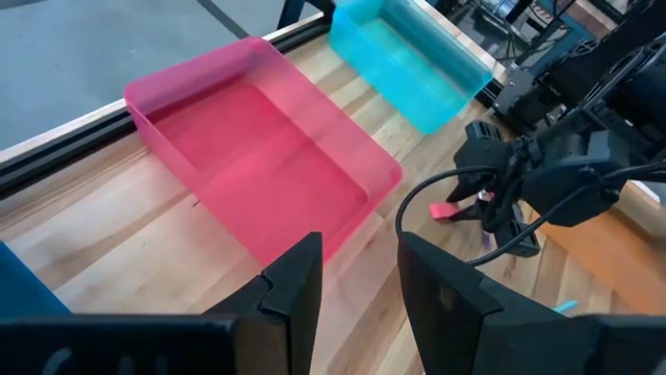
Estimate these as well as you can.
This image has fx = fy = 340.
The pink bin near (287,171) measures 27 cm across.
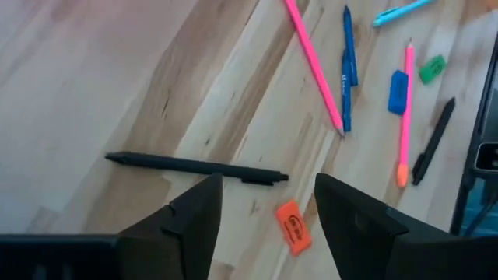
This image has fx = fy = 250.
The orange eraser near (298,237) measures 2 cm across.
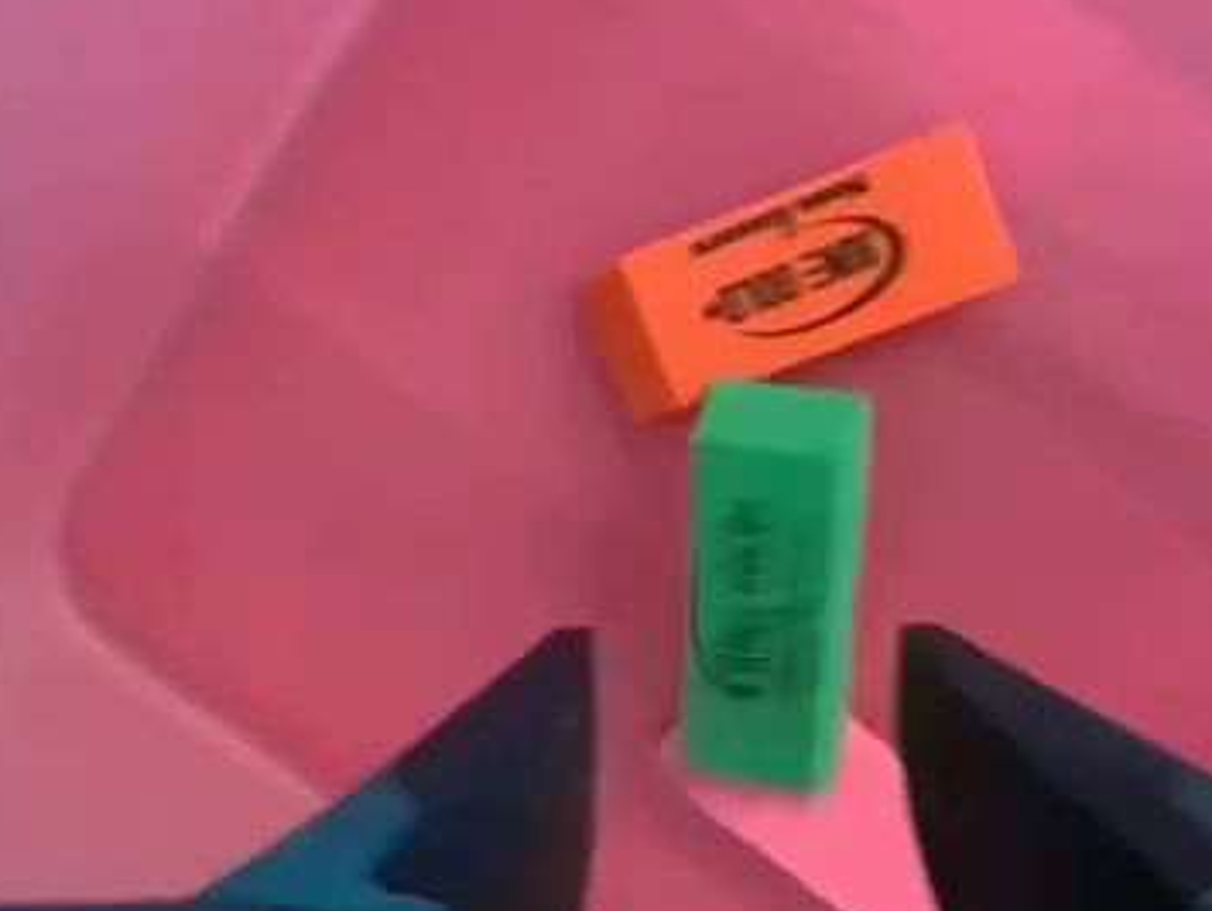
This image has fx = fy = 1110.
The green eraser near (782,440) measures 2 cm across.
